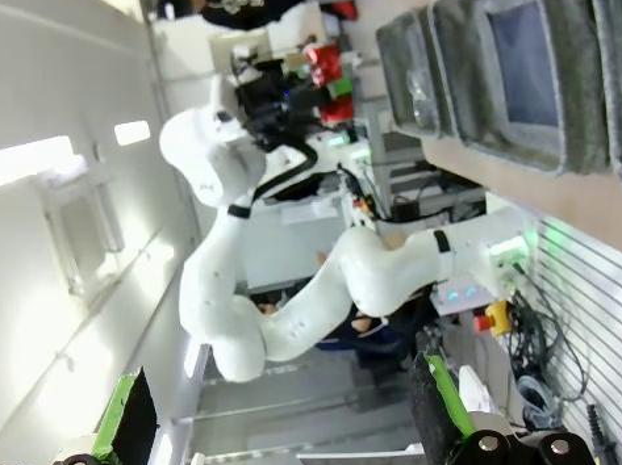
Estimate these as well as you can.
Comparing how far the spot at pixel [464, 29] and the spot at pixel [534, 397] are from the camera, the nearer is the spot at pixel [464, 29].
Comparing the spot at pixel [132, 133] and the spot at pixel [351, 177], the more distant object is the spot at pixel [132, 133].
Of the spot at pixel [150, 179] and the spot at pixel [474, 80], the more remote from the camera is the spot at pixel [150, 179].
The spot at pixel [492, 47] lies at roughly 0.622 m from the camera.
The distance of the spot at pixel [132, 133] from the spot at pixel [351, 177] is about 3.035 m.
